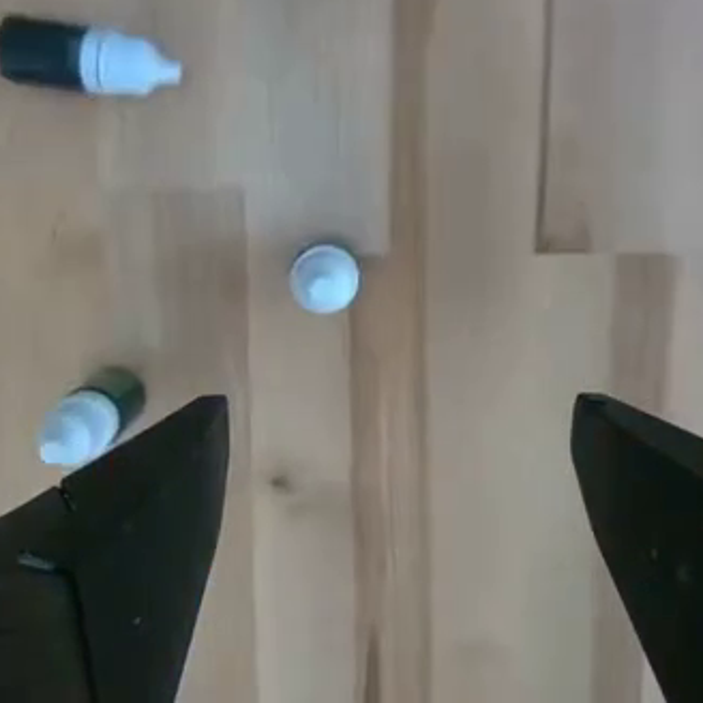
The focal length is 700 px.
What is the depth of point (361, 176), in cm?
20.8
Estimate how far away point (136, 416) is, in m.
0.219
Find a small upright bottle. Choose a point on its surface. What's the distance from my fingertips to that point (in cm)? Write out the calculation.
Where the fingertips would meet: at (417, 431), depth ≈ 10.9 cm
Small upright bottle: at (324, 277), depth ≈ 17.1 cm
Ahead = object depth - fingertip depth = 17.1 - 10.9 = 6.2 cm
Right of the fingertips ≈ -1.7 cm
Down from the fingertips ≈ -2.7 cm
Straight-line distance = √(ahead² + right² + down²) = √(6.2² + (-1.7)² + (-2.7)²) = 7.0 cm
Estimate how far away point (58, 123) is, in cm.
20.7
